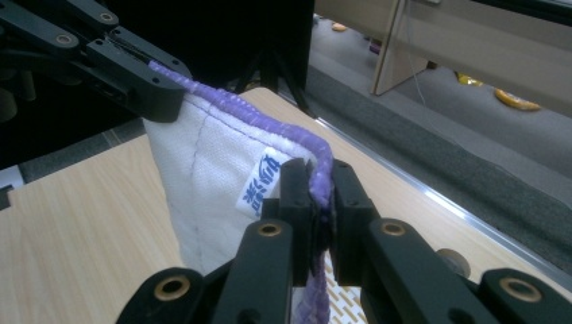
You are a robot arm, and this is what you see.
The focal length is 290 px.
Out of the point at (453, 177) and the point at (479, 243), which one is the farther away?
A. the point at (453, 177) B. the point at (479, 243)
A
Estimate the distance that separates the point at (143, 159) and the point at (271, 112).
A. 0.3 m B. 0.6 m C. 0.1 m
A
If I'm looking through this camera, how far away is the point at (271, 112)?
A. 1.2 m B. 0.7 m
B
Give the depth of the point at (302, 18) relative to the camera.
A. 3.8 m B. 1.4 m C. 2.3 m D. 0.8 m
B
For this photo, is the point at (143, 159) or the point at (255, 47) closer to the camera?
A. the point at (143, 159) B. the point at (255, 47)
A
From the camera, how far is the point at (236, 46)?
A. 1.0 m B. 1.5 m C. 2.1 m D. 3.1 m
B
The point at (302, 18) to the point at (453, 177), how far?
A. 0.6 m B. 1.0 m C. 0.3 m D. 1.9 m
B
